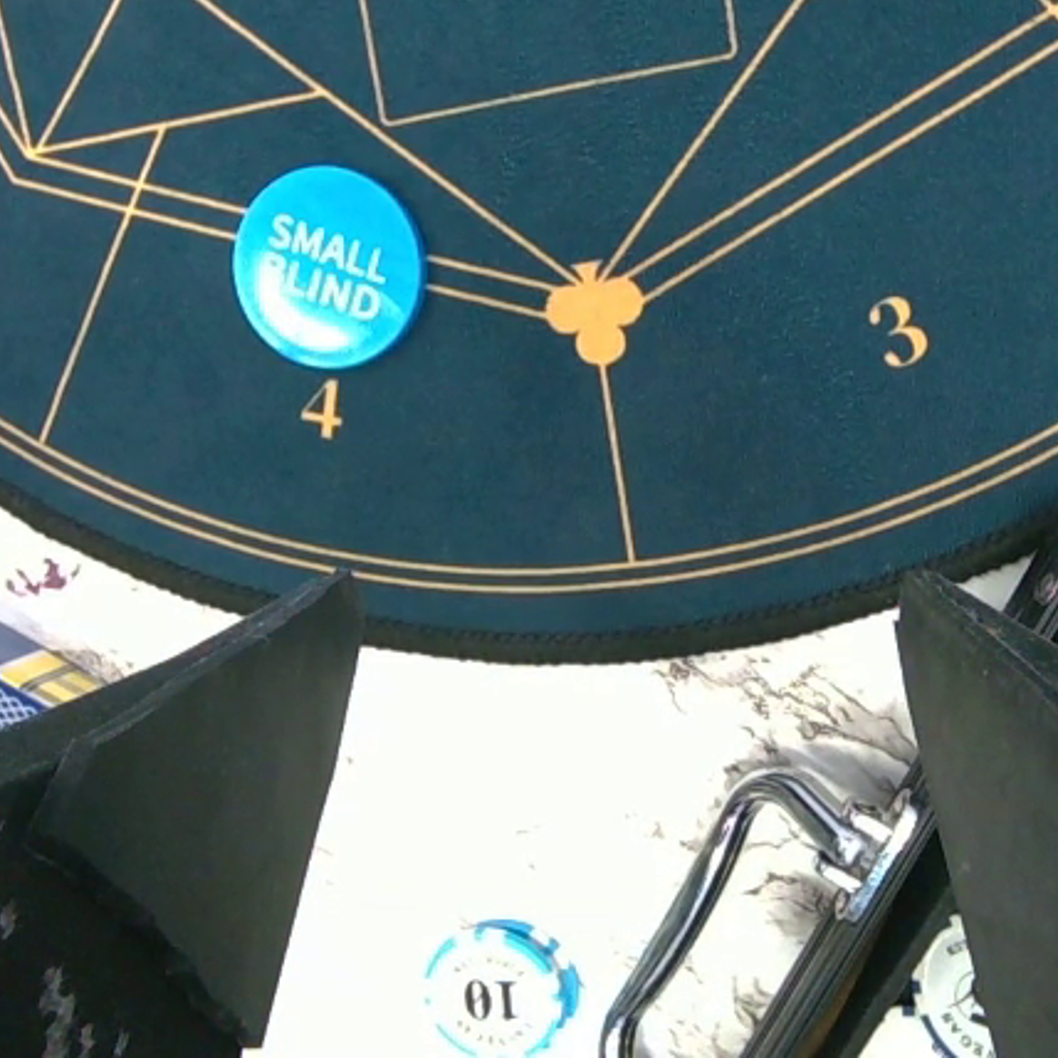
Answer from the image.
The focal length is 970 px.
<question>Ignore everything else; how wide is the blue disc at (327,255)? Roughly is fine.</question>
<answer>5 cm.</answer>
